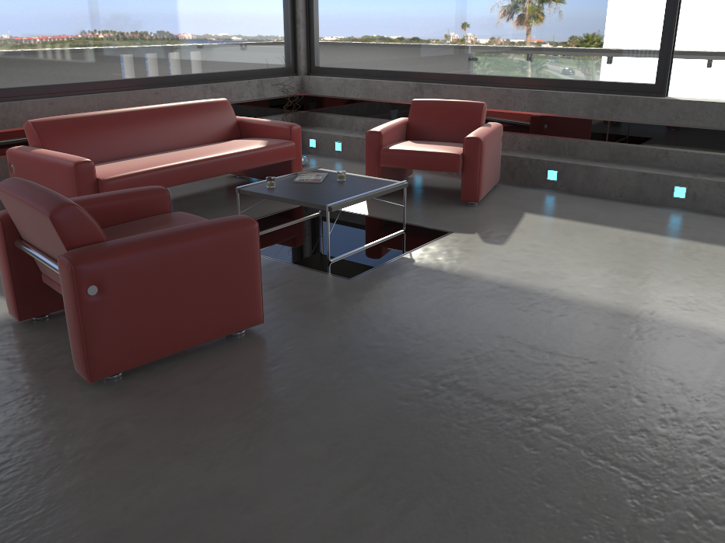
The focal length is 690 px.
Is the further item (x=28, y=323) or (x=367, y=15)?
(x=367, y=15)

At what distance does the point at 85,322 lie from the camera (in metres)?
3.22

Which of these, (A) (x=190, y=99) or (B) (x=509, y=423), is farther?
(A) (x=190, y=99)

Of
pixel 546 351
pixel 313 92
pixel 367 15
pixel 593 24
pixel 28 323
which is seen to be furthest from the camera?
pixel 313 92

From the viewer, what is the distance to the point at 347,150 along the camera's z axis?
8754mm

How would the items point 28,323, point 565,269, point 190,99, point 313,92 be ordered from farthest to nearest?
point 313,92, point 190,99, point 565,269, point 28,323

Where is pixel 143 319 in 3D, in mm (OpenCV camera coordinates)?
(-1077, 237, 3406)

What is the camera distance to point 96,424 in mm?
3057

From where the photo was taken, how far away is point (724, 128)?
21.2ft

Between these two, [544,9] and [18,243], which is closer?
[18,243]

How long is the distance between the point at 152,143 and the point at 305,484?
480 cm

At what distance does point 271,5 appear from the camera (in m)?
8.86

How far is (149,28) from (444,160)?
3.64 meters

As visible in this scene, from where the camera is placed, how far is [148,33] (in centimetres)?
751

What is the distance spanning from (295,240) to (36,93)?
3.14 metres

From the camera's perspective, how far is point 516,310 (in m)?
4.24

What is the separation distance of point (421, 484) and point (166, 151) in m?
5.02

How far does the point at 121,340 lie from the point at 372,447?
1353 mm

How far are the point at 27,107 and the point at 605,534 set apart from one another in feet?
20.3

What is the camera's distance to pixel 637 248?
212 inches

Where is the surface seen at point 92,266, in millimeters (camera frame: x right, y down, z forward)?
(-1235, -22, 3163)

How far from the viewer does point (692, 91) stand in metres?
8.74

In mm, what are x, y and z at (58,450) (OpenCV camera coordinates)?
(-1258, 740, 2878)
